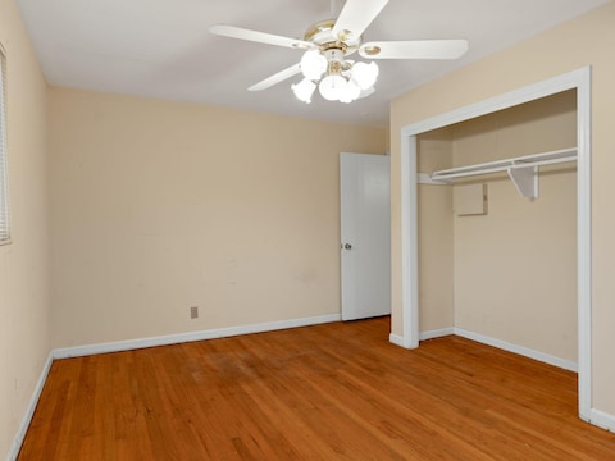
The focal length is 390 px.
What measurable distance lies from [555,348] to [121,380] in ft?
11.5

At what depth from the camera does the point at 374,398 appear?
2.72m

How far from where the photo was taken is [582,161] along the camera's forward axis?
248 centimetres

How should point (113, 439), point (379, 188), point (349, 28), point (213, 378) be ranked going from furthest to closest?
point (379, 188)
point (213, 378)
point (113, 439)
point (349, 28)

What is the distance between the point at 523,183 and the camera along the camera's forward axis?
3.43 m

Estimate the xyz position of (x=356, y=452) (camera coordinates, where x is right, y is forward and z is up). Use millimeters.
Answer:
(257, 2094, -1173)

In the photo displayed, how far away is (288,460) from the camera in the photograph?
202 centimetres

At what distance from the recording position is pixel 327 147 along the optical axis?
4811 mm

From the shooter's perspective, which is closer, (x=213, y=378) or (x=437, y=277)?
(x=213, y=378)

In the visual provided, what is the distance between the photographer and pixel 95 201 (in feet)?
11.8

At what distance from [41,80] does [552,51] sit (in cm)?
376

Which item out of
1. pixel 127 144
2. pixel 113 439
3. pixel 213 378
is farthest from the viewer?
pixel 127 144

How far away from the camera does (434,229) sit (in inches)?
162

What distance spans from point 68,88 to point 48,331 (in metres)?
2.14

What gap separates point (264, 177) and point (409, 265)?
6.02 feet

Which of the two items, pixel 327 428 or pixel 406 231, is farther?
pixel 406 231

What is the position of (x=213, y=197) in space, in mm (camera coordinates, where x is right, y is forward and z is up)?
(-1000, 4115, 345)

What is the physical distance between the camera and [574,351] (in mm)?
3233

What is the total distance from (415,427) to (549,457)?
0.66 metres

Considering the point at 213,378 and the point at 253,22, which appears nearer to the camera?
the point at 253,22

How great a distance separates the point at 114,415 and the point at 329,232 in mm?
3044

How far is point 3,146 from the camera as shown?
6.25 ft

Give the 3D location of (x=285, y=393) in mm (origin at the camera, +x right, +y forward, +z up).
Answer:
(-164, 2798, -1162)
